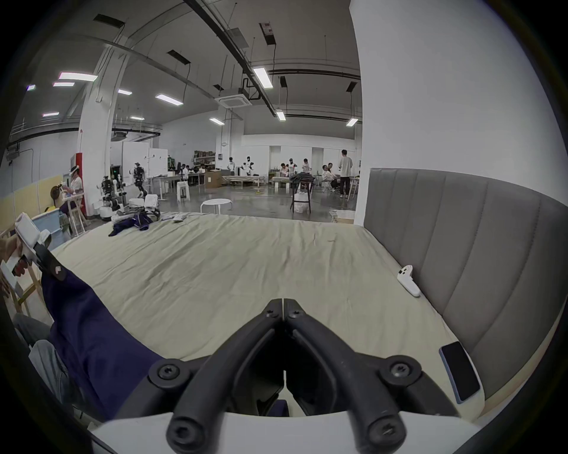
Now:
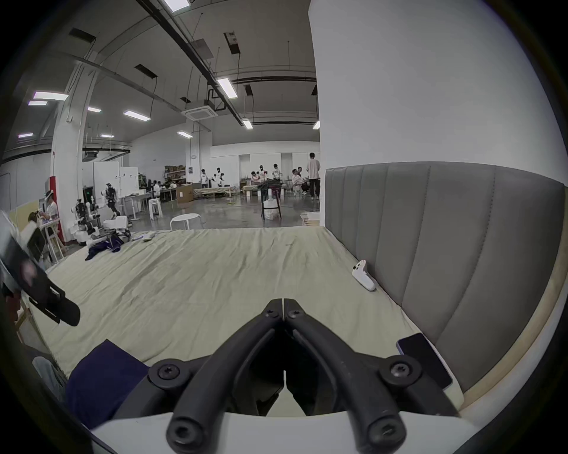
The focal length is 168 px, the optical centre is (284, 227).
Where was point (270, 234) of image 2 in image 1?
[310, 228]
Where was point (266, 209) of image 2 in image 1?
[296, 202]
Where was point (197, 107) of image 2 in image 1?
[231, 95]
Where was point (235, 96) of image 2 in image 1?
[270, 86]
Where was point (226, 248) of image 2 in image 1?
[266, 238]
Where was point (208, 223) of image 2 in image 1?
[236, 210]
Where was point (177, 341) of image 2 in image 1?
[220, 338]
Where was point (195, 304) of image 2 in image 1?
[239, 296]
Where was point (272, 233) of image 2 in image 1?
[312, 227]
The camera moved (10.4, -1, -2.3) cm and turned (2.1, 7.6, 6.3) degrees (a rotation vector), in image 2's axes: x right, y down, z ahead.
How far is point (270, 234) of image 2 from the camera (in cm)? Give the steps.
Match in image 1: (310, 228)
Lens distortion: small
With the camera's turn undone = (310, 228) rotated by (-2.1, -7.6, -6.3) degrees = (288, 232)
Shift in x = 288 - 270 = 18 px
Pixels from centre = 288 - 284 = 4 px
Depth = (focal length * move right - pixels from centre * move ahead) / shift = (168 * 10.4 - 4 * (-2.3)) / 18 = (1747.2 - (-9.2)) / 18 = 1756.4 / 18 = 97.6 cm
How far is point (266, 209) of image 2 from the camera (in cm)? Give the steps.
Match in image 1: (296, 202)
Lens distortion: small
With the camera's turn undone = (296, 202) rotated by (-2.1, -7.6, -6.3) degrees = (271, 208)
Shift in x = 271 - 266 = 5 px, too small to triangulate
Estimated depth ~ 328.4 cm
